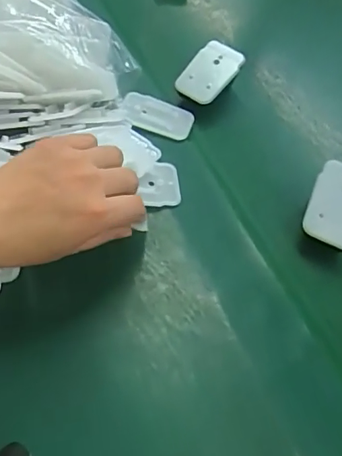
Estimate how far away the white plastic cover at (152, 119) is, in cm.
44.7
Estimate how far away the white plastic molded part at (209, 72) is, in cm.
46.0
